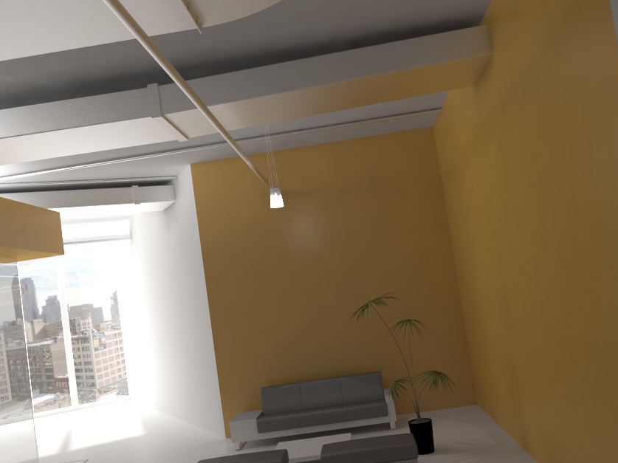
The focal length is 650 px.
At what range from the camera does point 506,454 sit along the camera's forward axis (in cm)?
722

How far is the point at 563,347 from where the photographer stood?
532 centimetres

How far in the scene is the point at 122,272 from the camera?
1715 centimetres

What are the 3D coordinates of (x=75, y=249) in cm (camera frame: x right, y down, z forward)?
(-625, 50, 1764)

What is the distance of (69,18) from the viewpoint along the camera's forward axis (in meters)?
4.42

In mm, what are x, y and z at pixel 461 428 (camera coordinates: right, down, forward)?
(2057, 2666, 8767)

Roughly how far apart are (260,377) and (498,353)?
13.4 feet

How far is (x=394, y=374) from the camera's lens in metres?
10.3

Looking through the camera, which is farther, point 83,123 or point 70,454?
point 70,454

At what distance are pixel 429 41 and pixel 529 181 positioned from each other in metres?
1.72

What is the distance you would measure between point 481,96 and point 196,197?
5411mm

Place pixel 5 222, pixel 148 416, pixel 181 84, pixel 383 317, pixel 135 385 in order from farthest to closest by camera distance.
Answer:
pixel 135 385, pixel 148 416, pixel 383 317, pixel 5 222, pixel 181 84

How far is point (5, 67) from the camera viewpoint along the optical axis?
604 centimetres

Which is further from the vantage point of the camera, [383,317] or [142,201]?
[142,201]

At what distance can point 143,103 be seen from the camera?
6.48m

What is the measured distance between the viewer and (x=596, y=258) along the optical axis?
4335 millimetres

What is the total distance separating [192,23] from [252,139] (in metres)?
4.95

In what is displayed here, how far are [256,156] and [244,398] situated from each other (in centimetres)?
394

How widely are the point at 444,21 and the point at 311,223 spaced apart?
4.86 meters

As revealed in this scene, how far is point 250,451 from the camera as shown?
9.24 m

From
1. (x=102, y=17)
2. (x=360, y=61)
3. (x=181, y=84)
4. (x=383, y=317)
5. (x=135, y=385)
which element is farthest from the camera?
(x=135, y=385)

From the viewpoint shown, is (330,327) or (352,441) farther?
(330,327)

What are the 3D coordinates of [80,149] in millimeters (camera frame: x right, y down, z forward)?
(-2541, -909, 7331)
